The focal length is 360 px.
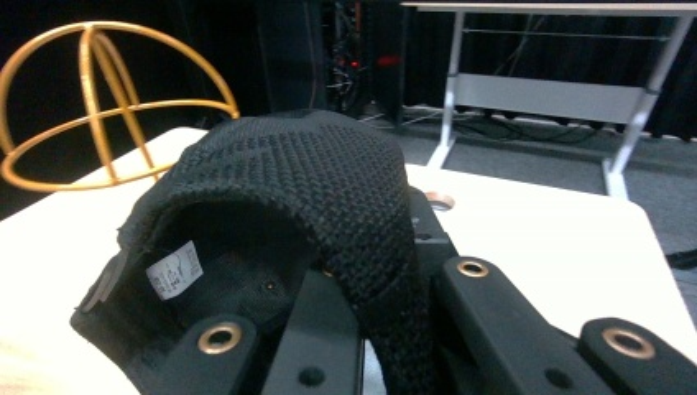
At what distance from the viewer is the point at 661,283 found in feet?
1.18

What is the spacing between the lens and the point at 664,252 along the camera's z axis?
3.947 ft

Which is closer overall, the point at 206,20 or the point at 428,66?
the point at 206,20

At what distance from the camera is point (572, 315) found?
1.094 feet

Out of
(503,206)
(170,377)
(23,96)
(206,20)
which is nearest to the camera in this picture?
(170,377)

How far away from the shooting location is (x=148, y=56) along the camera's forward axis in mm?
1367

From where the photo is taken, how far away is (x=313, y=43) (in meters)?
1.48

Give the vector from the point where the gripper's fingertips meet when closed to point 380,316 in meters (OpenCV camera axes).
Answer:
(-0.003, 0.015, -0.047)

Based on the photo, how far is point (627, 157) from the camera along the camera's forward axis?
1498mm

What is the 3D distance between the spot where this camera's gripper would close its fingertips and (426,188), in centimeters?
41.8

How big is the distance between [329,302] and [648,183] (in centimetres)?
196.9

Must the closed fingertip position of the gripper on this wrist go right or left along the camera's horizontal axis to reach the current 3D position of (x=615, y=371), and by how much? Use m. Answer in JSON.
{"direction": "right", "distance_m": 0.029}

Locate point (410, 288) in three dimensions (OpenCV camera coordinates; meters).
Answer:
(0.012, 0.018, 0.069)

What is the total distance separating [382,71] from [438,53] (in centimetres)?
33.0

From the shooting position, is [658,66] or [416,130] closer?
[658,66]

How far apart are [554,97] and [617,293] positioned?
1.43m

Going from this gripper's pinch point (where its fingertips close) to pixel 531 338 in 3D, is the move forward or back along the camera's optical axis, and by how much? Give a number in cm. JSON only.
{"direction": "back", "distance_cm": 5.8}

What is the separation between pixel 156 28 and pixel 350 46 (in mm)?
1022

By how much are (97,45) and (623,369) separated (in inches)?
12.33

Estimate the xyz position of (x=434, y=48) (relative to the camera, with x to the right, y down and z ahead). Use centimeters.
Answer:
(47.5, -81.2, 194.9)

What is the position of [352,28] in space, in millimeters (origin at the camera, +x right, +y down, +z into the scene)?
(26, -941, 1993)

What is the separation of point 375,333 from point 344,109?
2036 millimetres

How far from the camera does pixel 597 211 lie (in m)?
0.46

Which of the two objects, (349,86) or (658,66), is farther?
(349,86)

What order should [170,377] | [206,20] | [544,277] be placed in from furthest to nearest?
[206,20] → [544,277] → [170,377]

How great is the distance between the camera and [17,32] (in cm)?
99.6

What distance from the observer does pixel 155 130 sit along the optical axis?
61.81 inches
